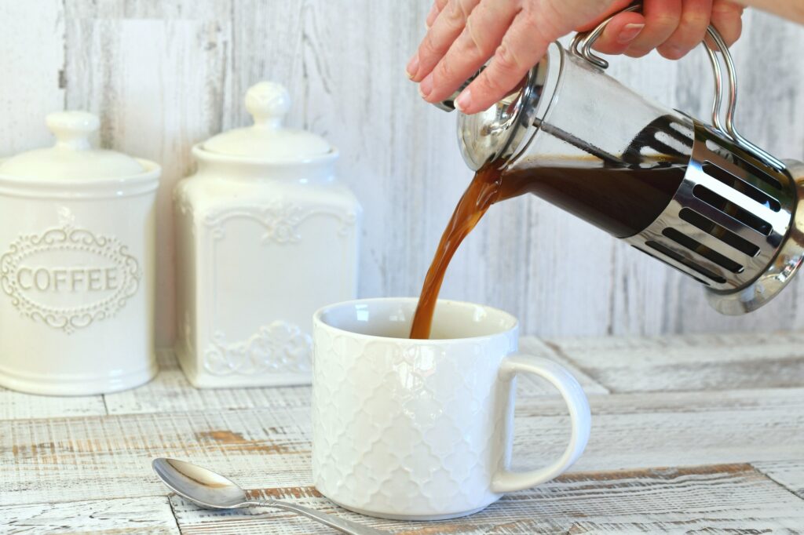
how long is the white ceramic canister at (261, 248) actually, not in the image
Report lengths in inches. Leave out the unit. Answer: 7.3
I'd like to know the width of the white ceramic canister at (261, 248). Report lengths in inches. Leave out the unit. Answer: 4.4
Quick check: width of the white ceramic mug at (424, 409)? Report lengths in inches. Leave out the unit. Answer: 5.3
Actual length of the canister lid at (268, 130), please. Report lengths in inches. Leave out the unit. Answer: 3.1
